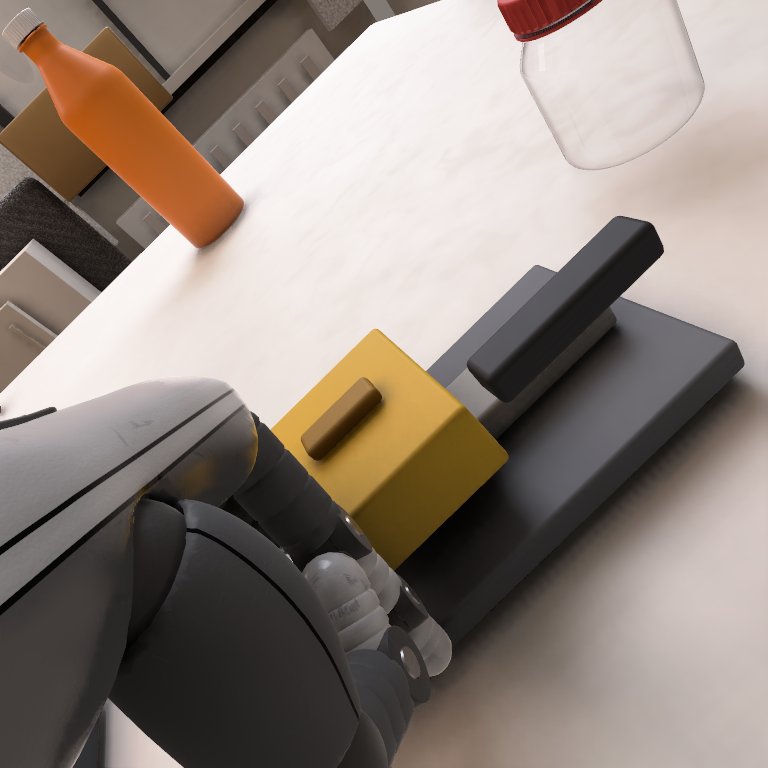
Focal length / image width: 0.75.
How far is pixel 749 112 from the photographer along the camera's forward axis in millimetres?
252

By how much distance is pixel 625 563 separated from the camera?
16.6cm

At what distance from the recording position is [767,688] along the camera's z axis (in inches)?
5.10

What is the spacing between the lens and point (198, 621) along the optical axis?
0.08 metres

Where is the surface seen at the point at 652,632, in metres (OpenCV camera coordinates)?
(0.069, 0.064, 0.151)

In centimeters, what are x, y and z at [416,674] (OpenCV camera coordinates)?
(0.7, 6.3, 12.6)

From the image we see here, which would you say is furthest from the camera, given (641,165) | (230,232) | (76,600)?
(230,232)

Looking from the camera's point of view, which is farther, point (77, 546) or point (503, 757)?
point (503, 757)

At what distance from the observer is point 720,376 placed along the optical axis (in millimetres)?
171

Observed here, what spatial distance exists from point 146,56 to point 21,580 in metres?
2.52

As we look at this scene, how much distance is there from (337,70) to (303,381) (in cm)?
74.6

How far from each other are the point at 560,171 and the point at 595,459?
0.20m

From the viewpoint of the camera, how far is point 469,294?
29.9 cm

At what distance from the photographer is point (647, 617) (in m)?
0.15

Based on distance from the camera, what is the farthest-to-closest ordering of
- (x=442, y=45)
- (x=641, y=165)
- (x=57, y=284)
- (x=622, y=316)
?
(x=57, y=284) → (x=442, y=45) → (x=641, y=165) → (x=622, y=316)

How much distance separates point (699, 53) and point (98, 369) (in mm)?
643

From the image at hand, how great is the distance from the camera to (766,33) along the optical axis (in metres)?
0.28

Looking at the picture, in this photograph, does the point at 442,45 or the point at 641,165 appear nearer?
the point at 641,165

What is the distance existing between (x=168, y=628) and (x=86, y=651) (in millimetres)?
13

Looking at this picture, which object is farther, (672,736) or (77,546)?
(672,736)

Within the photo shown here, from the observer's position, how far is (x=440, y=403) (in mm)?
166

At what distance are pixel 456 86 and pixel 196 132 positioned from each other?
2.12 m

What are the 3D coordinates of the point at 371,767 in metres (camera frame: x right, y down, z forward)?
(-0.002, 0.060, 0.091)
